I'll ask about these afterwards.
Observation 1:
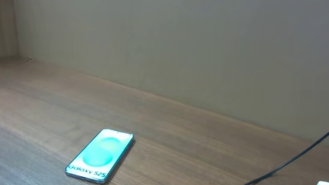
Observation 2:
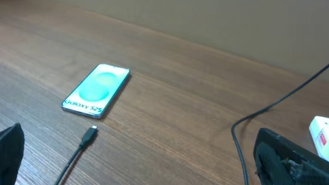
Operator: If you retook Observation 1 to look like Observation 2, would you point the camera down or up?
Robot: down
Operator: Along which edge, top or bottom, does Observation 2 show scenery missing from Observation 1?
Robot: bottom
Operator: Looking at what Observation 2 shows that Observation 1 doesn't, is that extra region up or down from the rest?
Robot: down
